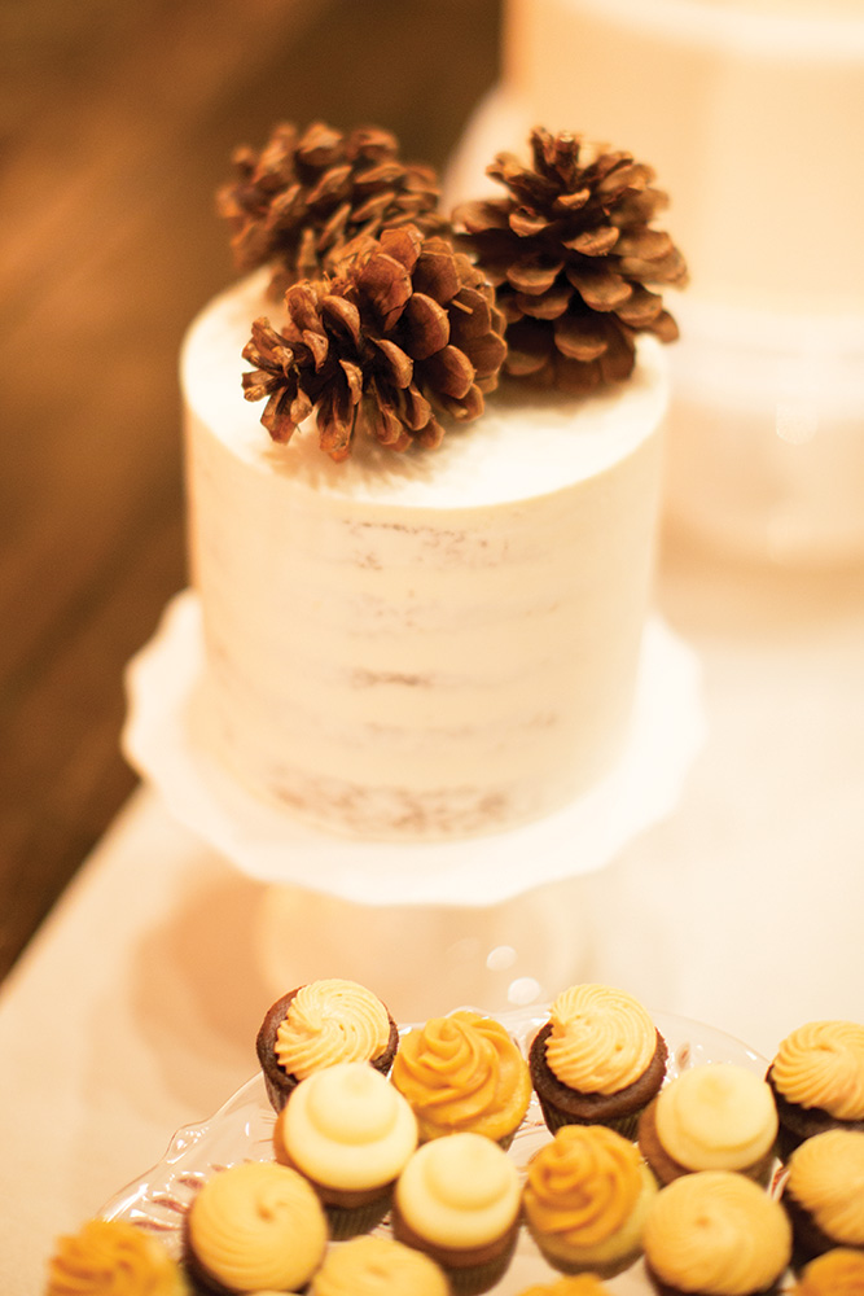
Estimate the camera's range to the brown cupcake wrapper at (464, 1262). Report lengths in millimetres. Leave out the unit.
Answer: 533
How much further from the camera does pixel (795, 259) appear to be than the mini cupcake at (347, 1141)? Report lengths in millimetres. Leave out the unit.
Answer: 339
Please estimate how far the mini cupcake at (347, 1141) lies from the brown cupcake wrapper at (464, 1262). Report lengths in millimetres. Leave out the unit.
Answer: 45
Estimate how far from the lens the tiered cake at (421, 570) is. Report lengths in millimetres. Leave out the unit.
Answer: 614
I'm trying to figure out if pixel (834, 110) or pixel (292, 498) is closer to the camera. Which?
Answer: pixel (292, 498)
